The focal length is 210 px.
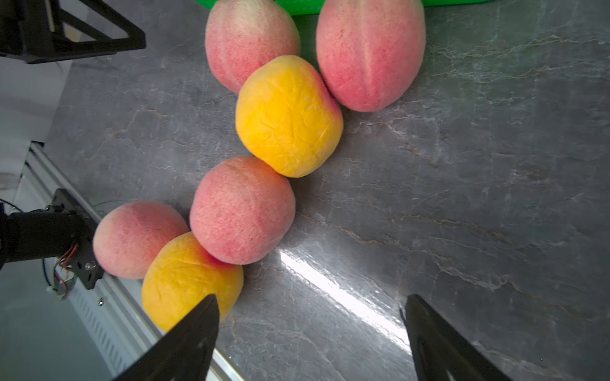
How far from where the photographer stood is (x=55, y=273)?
33.4cm

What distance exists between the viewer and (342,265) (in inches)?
7.02

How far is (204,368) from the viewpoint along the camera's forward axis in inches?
3.40

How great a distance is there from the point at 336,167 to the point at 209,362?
147 mm

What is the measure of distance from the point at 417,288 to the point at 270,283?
12.6 centimetres

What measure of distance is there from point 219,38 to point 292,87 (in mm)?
88

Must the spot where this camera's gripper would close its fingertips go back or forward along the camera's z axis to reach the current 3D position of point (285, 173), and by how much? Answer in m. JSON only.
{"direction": "forward", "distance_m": 0.065}

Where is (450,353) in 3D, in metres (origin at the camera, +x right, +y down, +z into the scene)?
(0.047, 0.051, 0.070)

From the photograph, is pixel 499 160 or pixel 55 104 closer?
pixel 499 160

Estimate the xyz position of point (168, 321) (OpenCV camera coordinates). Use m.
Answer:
(-0.105, 0.094, 0.160)

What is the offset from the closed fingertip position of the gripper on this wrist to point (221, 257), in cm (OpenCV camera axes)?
(-6.4, -0.3, 6.1)

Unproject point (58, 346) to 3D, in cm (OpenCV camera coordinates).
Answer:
(-39.5, 23.7, 33.9)

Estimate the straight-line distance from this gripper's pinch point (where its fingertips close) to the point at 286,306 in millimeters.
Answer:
113

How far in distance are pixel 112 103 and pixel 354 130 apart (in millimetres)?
429

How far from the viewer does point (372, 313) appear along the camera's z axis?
6.50 inches

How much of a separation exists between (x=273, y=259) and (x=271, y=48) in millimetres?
169

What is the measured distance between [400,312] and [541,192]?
117 millimetres

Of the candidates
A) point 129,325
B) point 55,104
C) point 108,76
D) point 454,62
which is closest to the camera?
point 454,62

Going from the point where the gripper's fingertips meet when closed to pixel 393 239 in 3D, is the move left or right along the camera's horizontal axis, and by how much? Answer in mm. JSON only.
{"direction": "right", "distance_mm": 65}

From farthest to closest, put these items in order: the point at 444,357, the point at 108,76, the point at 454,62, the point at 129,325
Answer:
the point at 108,76
the point at 129,325
the point at 454,62
the point at 444,357

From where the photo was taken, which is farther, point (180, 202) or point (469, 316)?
point (180, 202)

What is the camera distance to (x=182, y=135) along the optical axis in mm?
282

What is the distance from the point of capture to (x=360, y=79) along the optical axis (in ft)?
0.437

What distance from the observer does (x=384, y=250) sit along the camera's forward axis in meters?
0.167

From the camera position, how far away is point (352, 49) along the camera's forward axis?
0.418 feet

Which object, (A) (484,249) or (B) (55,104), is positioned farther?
(B) (55,104)

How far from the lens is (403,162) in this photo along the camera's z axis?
0.168 metres
